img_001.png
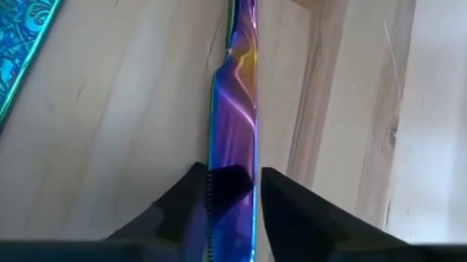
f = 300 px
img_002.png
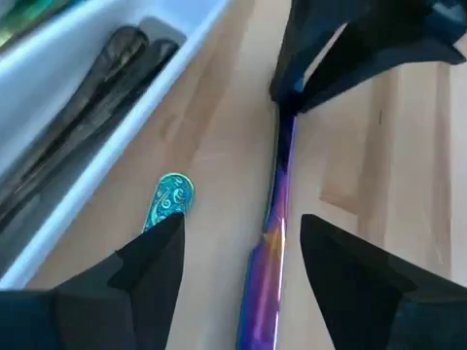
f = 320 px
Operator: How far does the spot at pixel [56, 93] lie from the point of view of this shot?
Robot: Around 14.9 centimeters.
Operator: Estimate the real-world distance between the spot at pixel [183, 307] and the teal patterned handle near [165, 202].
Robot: Somewhere around 4.9 centimeters.
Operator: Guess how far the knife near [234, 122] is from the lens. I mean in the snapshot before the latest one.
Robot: I'd estimate 10.5 centimeters.
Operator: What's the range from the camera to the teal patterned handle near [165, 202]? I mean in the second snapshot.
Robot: I'd estimate 15.3 centimeters.
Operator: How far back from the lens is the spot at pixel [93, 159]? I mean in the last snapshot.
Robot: Around 14.3 centimeters.
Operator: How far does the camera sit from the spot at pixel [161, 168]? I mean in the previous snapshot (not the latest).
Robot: Around 10.3 centimeters.
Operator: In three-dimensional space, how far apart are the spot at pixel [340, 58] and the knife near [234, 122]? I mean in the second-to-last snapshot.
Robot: ~6.8 centimeters
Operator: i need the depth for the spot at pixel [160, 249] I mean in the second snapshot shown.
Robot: It's about 7.5 centimeters away.
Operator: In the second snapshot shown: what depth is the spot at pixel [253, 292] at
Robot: Depth: 14.6 centimeters.
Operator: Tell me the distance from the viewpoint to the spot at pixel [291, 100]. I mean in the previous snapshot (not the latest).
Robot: The spot at pixel [291, 100] sits about 12.9 centimeters away.
